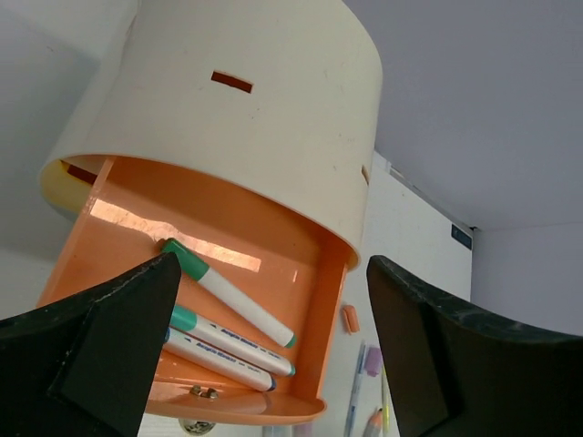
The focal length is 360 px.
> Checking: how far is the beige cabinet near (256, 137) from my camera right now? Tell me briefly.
7.3 inches or so.
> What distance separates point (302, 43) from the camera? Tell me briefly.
Close to 8.4 inches.
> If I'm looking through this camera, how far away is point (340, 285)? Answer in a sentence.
It's about 10.9 inches away.
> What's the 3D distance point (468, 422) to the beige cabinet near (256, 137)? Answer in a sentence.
That's roughly 5.9 inches.
